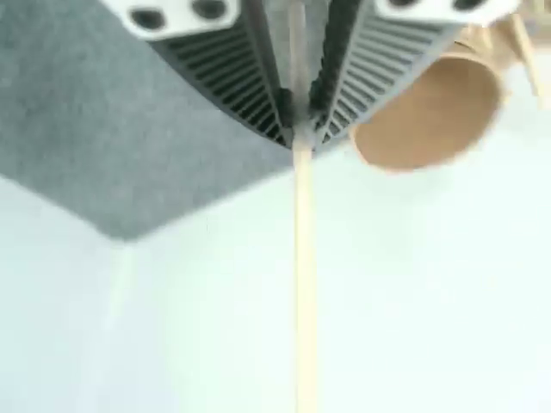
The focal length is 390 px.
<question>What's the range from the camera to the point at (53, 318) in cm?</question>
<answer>55.0</answer>
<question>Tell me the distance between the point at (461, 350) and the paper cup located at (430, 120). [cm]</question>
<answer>18.8</answer>
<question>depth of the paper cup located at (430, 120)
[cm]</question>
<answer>22.8</answer>
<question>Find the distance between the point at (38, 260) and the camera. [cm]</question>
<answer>55.8</answer>
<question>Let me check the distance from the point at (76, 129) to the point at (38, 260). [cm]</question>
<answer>21.2</answer>
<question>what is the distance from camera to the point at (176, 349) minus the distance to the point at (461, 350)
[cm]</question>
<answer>18.2</answer>
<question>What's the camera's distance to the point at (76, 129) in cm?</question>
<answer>47.7</answer>
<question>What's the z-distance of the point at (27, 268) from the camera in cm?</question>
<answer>54.3</answer>
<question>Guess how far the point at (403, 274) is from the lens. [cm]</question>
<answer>36.3</answer>
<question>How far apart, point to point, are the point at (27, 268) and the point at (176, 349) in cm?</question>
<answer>24.6</answer>
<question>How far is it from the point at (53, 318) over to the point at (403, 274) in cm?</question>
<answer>48.0</answer>
